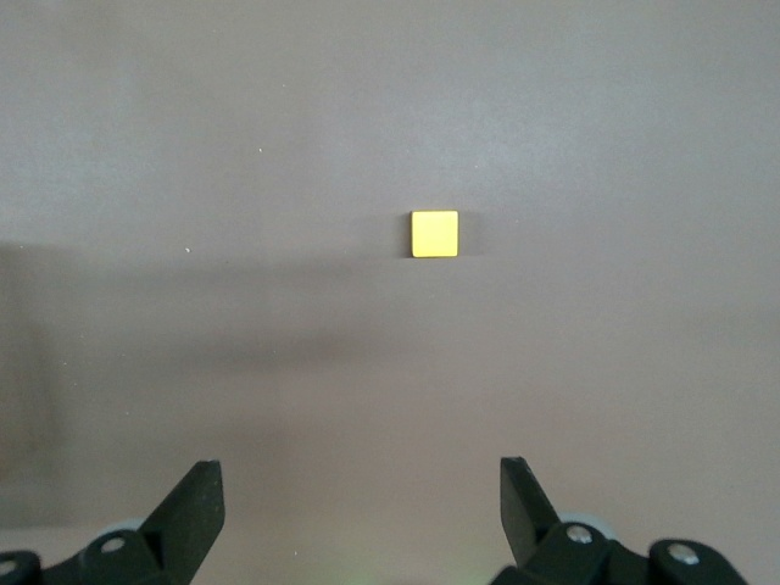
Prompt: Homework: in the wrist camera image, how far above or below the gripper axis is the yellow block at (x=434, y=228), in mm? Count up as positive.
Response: +90

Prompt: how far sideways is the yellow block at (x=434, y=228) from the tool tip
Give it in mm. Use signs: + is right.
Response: +60

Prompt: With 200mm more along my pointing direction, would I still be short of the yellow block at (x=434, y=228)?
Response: yes

